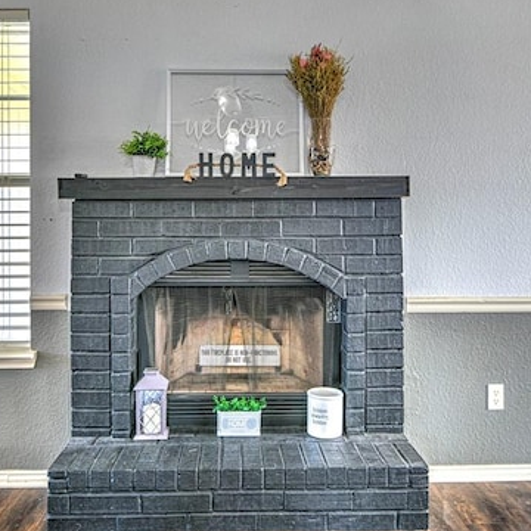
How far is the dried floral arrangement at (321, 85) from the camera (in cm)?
230.3
